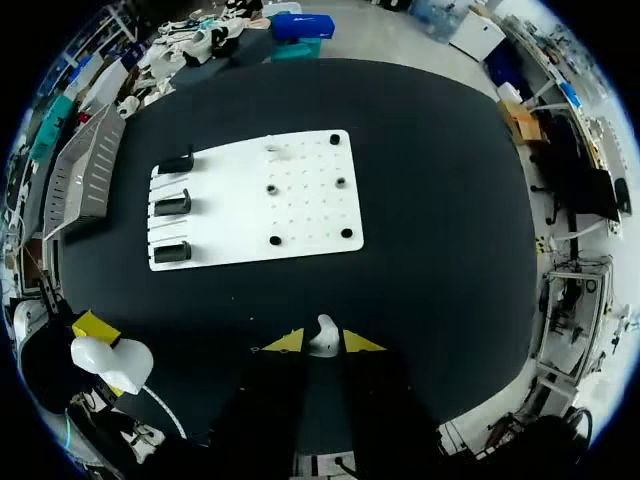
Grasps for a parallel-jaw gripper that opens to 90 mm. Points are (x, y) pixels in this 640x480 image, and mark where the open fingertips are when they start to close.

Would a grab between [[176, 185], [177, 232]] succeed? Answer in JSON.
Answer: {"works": true}

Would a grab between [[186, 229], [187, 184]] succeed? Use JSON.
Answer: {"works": true}

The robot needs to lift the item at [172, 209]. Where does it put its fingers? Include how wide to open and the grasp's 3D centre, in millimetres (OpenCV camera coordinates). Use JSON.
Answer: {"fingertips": [[179, 193], [179, 223]], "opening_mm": 41, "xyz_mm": [-190, -56, 224]}

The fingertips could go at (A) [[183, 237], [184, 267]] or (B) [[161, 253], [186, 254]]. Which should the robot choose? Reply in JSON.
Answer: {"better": "A", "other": "finger_hits_object"}

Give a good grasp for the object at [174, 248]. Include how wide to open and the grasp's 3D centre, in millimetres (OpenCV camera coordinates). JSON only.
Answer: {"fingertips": [[175, 237], [179, 270]], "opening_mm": 43, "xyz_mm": [-189, 3, 224]}

